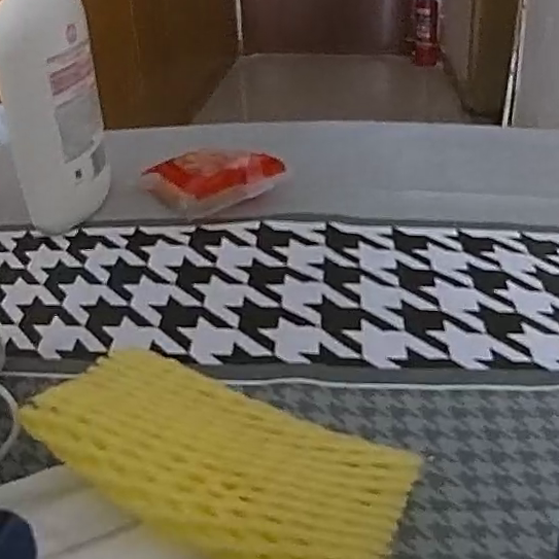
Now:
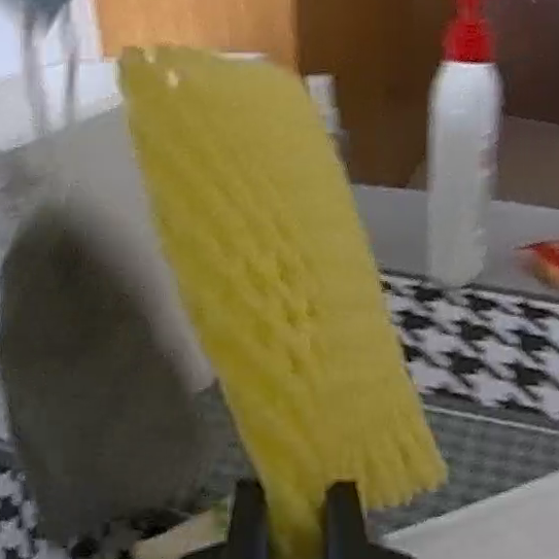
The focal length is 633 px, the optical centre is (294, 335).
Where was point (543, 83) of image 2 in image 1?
[324, 17]
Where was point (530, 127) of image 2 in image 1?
[317, 60]
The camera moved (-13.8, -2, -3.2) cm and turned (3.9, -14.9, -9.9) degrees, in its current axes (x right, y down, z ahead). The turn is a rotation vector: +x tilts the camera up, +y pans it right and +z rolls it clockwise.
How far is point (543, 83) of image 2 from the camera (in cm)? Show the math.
Same point in image 1: (324, 17)
Lens distortion: too large to triangulate
Estimated depth ≈ 334.9 cm
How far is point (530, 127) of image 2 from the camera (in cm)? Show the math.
Same point in image 1: (317, 60)
Lens distortion: too large to triangulate
Estimated depth ≈ 334.8 cm
